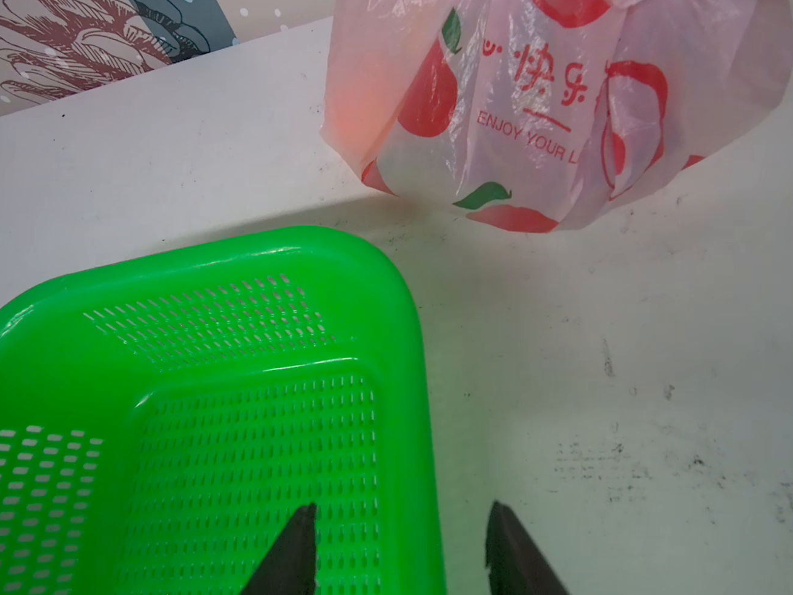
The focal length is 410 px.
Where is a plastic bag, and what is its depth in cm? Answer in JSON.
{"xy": [543, 69], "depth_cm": 18.6}
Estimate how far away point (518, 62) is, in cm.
19.0
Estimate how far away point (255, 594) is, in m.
0.067
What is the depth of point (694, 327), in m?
0.233
